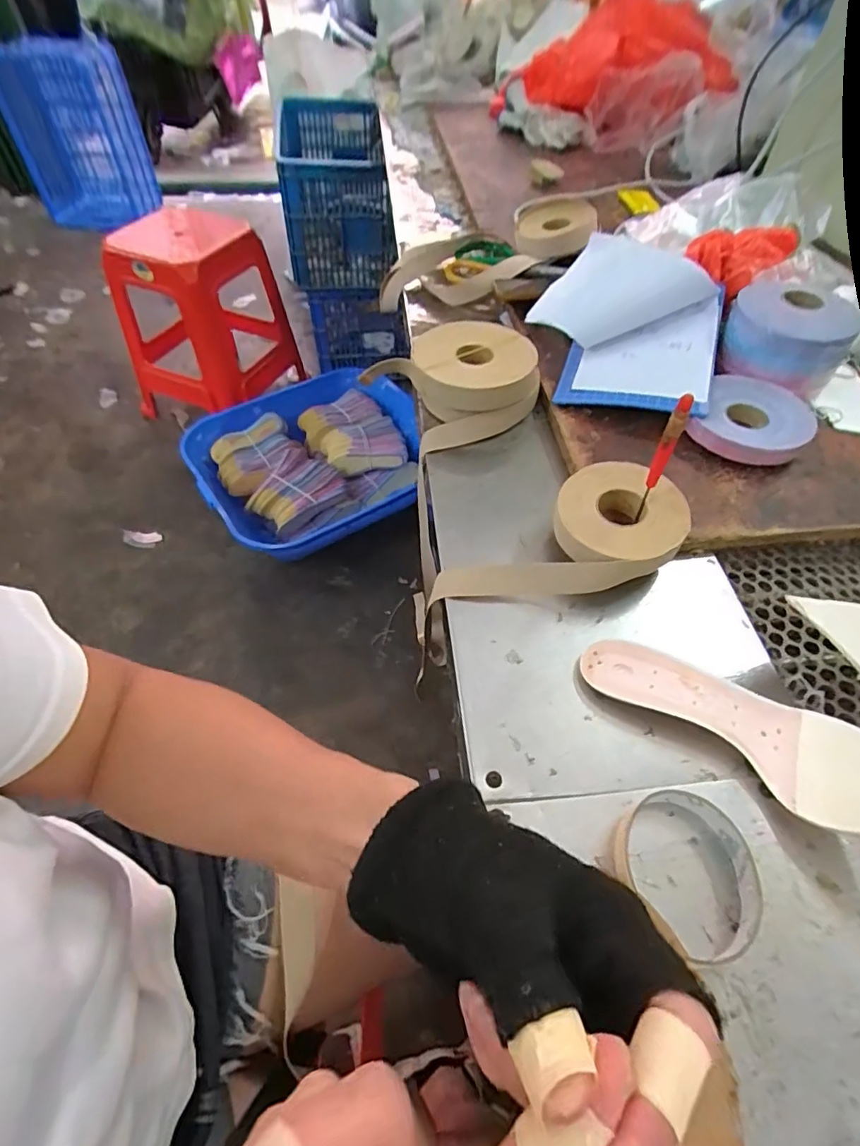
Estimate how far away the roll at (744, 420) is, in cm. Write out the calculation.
Edge pixels: (710, 386), (814, 438)
True size ≈ 11.3 cm
Size in the image = sqrt((814 - 710)^2 + (438 - 386)^2) = 116 px
Focal length ≈ 530 px
Depth = focal length * true size / size in the image = 530 * 11.3 / 116 = 51.6 cm
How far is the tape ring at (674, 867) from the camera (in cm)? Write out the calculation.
Edge pixels: (637, 801), (754, 942)
True size ≈ 10.6 cm
Size in the image = sqrt((754 - 637)^2 + (942 - 801)^2) = 183 px
Depth = focal length * true size / size in the image = 530 * 10.6 / 183 = 30.7 cm
